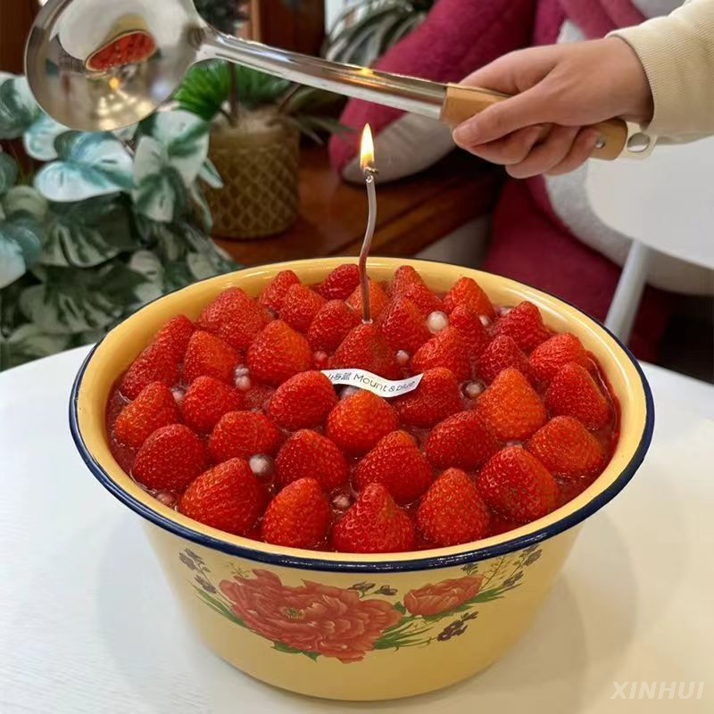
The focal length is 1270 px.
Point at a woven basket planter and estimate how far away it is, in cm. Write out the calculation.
Pixel: (254, 178)
Opposite edges: (245, 239), (262, 115)
Size in the image = √((262 − 245)² + (239 − 115)²) = 125 px
True size ≈ 10.8 cm
Depth = focal length × true size ÷ size in the image = 1270 × 10.8 ÷ 125 = 109.7 cm
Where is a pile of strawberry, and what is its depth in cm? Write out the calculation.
Pixel: (361, 444)
Opposite edges: (108, 411), (615, 419)
Size in the image = √((615 − 108)² + (419 − 411)²) = 507 px
True size ≈ 22.0 cm
Depth = focal length × true size ÷ size in the image = 1270 × 22.0 ÷ 507 = 55.1 cm
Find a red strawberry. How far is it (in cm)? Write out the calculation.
Pixel: (225, 498)
Opposite edges: (178, 502), (264, 493)
Size in the image = √((264 − 178)² + (502 − 493)²) = 86 px
True size ≈ 3.4 cm
Depth = focal length × true size ÷ size in the image = 1270 × 3.4 ÷ 86 = 50.2 cm
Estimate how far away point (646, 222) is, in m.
0.840
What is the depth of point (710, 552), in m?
0.594
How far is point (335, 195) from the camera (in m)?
1.249
